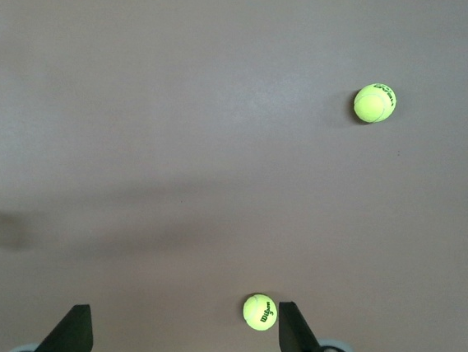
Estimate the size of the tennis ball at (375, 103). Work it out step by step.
Actual size: about 6.5 cm
Edge pixels: (367, 87), (383, 120)
Size in the image = sqrt((383 - 367)^2 + (120 - 87)^2) = 37 px
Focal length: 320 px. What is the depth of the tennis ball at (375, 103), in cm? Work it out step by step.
Distance = focal length * actual size / size in the image = 320 * 6.5 / 37 = 56.2 cm
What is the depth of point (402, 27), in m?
0.567
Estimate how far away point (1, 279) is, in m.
0.699
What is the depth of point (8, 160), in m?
0.647
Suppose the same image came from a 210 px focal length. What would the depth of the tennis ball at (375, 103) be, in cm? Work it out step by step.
Distance = focal length * actual size / size in the image = 210 * 6.5 / 37 = 36.9 cm
